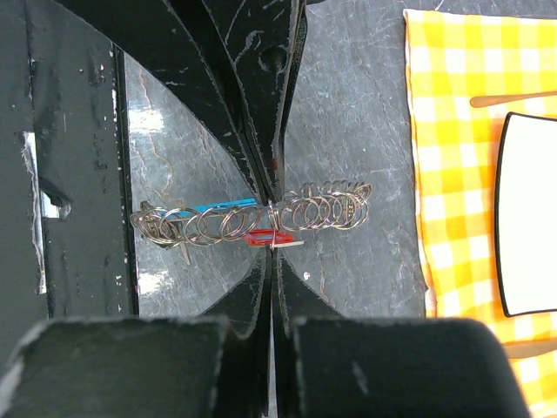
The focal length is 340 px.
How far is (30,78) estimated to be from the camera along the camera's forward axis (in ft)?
0.861

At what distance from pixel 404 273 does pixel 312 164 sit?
0.483ft

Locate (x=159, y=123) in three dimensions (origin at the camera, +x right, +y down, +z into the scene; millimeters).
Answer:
(-100, -74, 289)

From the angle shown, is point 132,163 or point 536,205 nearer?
point 132,163

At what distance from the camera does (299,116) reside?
319 millimetres

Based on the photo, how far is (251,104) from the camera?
105mm

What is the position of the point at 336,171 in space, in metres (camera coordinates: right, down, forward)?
(0.057, -0.037, 0.328)

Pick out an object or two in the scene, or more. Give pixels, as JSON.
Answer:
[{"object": "keyring", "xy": [326, 212]}, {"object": "key", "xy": [263, 238]}]

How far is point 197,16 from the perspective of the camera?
0.250ft

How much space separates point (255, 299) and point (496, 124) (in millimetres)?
395

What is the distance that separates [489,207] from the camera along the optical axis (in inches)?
14.39

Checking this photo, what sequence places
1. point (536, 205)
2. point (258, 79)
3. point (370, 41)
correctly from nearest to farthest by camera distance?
point (258, 79) < point (370, 41) < point (536, 205)

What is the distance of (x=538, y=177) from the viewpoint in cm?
36.9

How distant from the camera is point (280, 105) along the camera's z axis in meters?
0.106

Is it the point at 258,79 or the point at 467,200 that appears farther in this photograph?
the point at 467,200

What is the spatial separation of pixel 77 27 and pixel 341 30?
23.5 centimetres

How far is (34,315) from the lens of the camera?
0.260 m

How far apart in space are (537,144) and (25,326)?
514 millimetres
